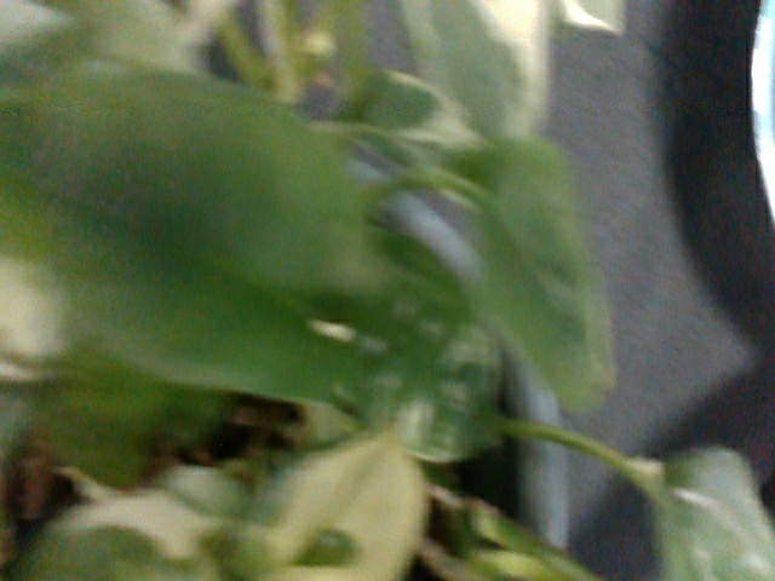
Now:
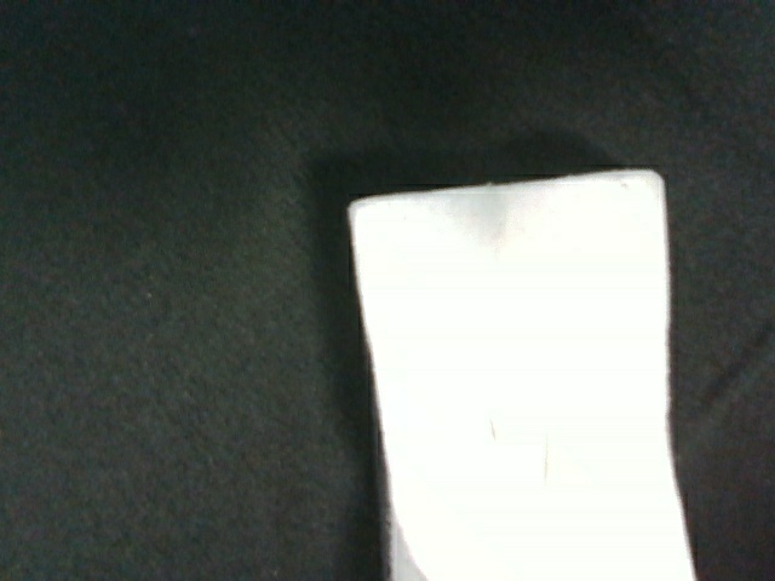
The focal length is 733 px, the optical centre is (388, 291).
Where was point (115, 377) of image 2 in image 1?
out of view
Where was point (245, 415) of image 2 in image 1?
out of view
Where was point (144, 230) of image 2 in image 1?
out of view
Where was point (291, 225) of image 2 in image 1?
out of view
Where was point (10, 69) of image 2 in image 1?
out of view
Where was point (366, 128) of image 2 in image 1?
out of view
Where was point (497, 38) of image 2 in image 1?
out of view
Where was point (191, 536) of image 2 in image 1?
out of view
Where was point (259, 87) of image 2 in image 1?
out of view
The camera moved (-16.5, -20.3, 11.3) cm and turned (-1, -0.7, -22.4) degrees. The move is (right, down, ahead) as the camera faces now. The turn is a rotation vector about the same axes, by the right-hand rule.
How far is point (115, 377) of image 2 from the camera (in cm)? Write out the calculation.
Same point in image 1: out of view, so can't triangulate
Depth ≈ 15.2 cm
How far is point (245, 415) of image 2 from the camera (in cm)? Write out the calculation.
Same point in image 1: out of view, so can't triangulate
Depth ≈ 15.1 cm
